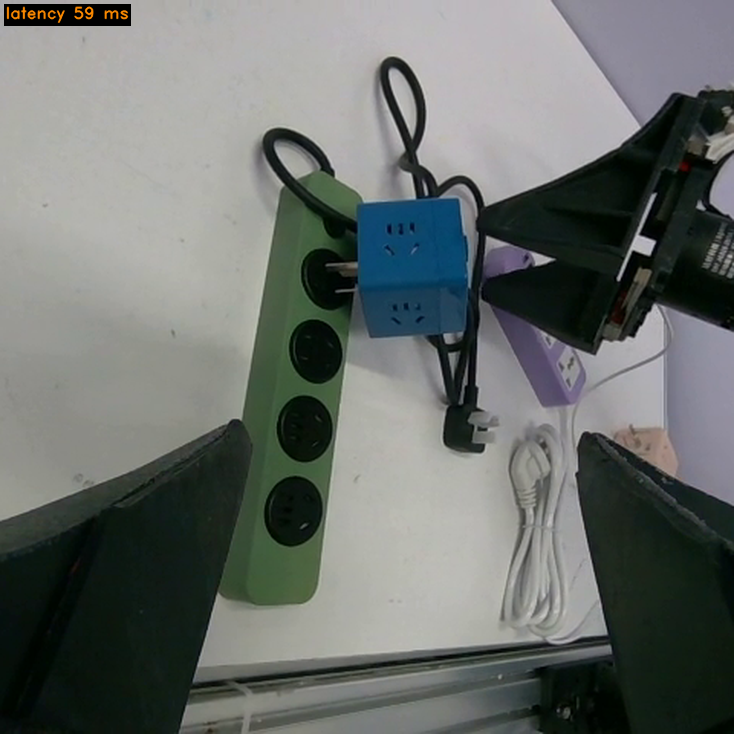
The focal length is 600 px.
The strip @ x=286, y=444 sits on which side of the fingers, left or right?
left
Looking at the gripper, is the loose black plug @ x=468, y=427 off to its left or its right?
right
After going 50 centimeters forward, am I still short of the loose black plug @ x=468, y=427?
no
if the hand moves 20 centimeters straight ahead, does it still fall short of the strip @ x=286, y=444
no
